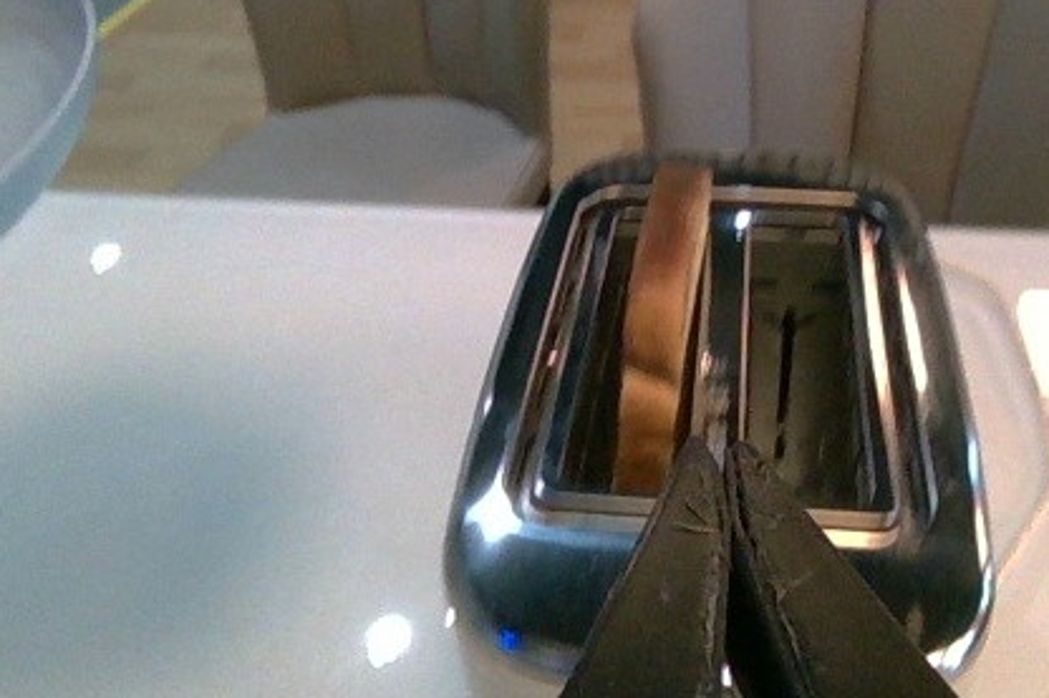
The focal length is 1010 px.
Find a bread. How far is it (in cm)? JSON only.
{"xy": [672, 245], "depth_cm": 32.7}
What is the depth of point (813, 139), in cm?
113.2
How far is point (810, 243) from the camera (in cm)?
39.5
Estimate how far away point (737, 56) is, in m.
1.066
